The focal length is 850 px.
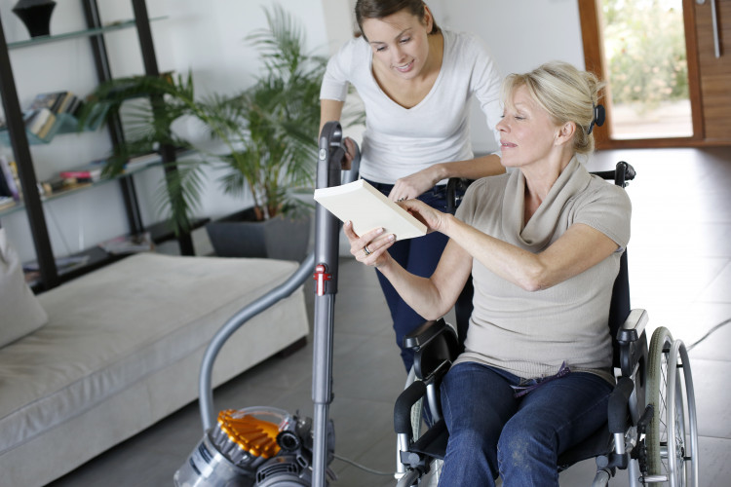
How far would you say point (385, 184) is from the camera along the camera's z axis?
7.52ft

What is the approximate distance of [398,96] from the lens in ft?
7.16

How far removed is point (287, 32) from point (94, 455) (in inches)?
96.0

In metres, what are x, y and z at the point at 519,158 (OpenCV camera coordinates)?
(0.31, -0.17, 1.73)

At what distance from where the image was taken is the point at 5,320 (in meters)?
2.81

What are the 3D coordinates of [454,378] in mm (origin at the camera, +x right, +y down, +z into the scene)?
(186, 282, 1782)

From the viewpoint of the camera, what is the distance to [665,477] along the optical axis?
1562 mm

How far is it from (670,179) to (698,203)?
616 millimetres

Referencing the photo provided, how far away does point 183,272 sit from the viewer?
3449 mm

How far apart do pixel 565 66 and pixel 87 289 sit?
2.28m

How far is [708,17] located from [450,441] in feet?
15.7

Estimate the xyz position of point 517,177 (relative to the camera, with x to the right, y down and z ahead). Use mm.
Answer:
(324, -141, 1823)

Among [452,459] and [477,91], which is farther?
[477,91]

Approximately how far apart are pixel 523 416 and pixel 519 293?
28 centimetres

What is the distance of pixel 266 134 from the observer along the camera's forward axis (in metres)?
4.09

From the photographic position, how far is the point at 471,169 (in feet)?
6.64

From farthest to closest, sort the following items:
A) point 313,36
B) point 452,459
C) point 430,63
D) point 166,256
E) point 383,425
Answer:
point 313,36, point 166,256, point 383,425, point 430,63, point 452,459

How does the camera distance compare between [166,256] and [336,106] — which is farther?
[166,256]

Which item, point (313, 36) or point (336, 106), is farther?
point (313, 36)

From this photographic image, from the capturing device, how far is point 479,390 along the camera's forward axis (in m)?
1.71

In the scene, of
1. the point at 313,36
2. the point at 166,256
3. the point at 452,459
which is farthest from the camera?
the point at 313,36

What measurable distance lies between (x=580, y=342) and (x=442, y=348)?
0.30 metres

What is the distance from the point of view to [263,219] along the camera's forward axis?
4359 millimetres
